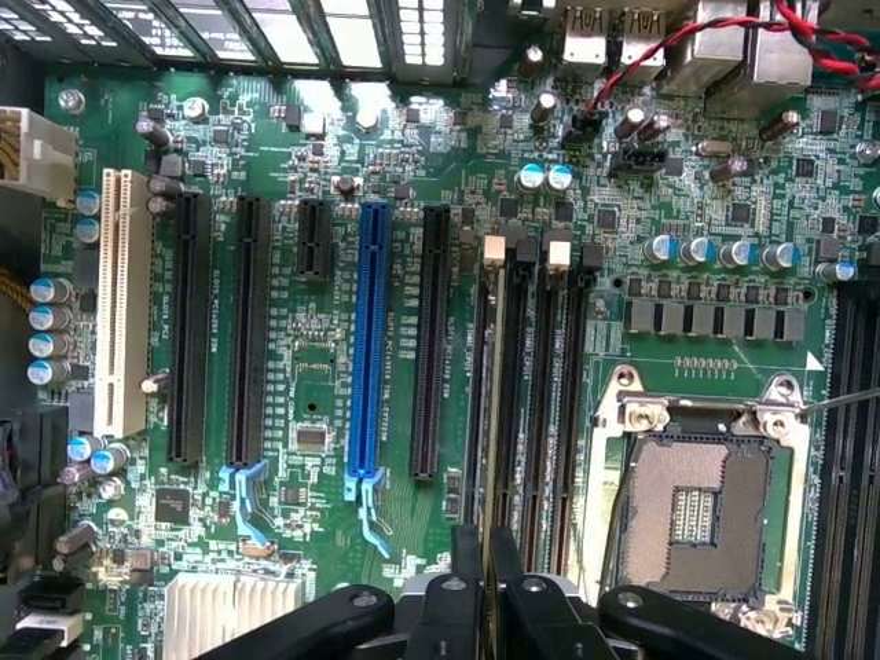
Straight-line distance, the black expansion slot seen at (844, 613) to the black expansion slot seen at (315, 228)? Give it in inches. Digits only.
9
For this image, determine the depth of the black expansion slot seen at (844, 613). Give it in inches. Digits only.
8
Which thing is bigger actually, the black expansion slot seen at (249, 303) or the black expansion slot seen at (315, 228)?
black expansion slot seen at (249, 303)
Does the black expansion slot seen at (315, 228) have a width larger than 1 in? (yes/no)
no
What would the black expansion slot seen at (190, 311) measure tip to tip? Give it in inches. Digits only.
4
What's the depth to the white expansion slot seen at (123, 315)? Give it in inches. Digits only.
7
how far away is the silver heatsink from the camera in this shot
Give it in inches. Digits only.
7
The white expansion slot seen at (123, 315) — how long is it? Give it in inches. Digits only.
3
